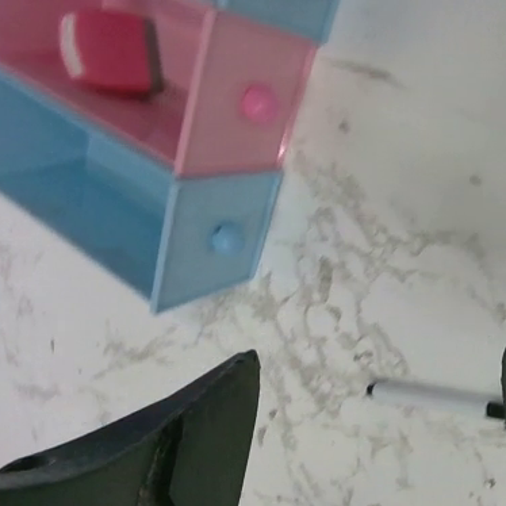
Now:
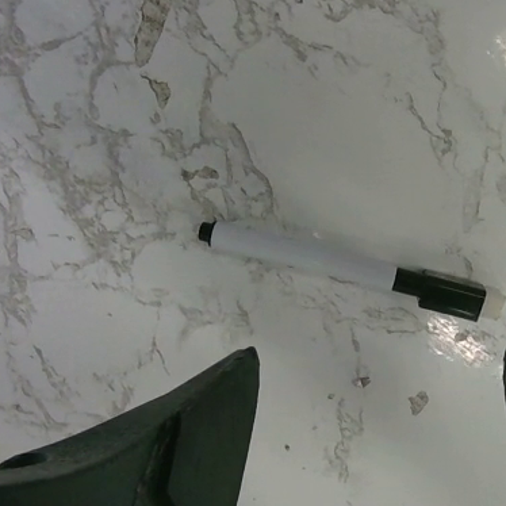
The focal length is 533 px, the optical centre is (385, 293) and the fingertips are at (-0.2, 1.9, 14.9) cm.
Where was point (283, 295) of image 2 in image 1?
[425, 424]
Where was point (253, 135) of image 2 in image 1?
[387, 328]
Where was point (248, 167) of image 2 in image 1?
[388, 347]
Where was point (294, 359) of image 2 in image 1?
[441, 467]
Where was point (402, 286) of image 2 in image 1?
[493, 413]
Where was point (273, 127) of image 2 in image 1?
[397, 322]
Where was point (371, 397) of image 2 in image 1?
[499, 494]
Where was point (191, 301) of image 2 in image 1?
[373, 432]
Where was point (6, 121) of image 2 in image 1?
[272, 342]
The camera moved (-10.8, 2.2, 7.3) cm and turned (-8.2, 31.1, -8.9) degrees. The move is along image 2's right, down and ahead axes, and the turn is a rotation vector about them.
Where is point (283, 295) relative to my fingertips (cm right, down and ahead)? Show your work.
In image 1: (425, 424)
Lens distortion: small
Without the rotation = (425, 424) rotated by (8.2, -31.1, 8.9) degrees = (101, 335)
Shift in x = 101 − 283 = -182 px
Pixels from centre = 101 − 385 = -284 px
Depth = (focal length × move right − pixels from centre × move ahead) ÷ shift = (533 × (-10.8) − (-284) × 7.3) ÷ (-182) = (-5756.4 − (-2073.2)) ÷ (-182) = -3683.2 ÷ (-182) = 20.2 cm
Right of the camera = (x − centre x) × depth ÷ focal length = (283 − 385) × 20.2 ÷ 533 = -3.9 cm
Down from the camera = (y − centre y) × depth ÷ focal length = (295 − 293) × 20.2 ÷ 533 = 0.1 cm
Offset = (right, down, depth) − fingertips = (-3.9, 0.1, 20.2) − (-0.2, 1.9, 14.9) = (-3.7, -1.8, 5.3) cm
Between the fingers? no
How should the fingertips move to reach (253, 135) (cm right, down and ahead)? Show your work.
In image 1: (387, 328)
Lens distortion: small
Without the rotation = (387, 328) rotated by (8.2, -31.1, 8.9) degrees = (67, 223)
Shift in x = 67 − 253 = -186 px
Pixels from centre = 67 − 385 = -318 px
Depth = (focal length × move right − pixels from centre × move ahead) ÷ shift = (533 × (-10.8) − (-318) × 7.3) ÷ (-186) = (-5756.4 − (-2321.4)) ÷ (-186) = -3435 ÷ (-186) = 18.5 cm
Right of the camera = (x − centre x) × depth ÷ focal length = (253 − 385) × 18.5 ÷ 533 = -4.6 cm
Down from the camera = (y − centre y) × depth ÷ focal length = (135 − 293) × 18.5 ÷ 533 = -5.5 cm
Offset = (right, down, depth) − fingertips = (-4.6, -5.5, 18.5) − (-0.2, 1.9, 14.9) = (-4.4, -7.4, 3.6) cm
Between the fingers? no
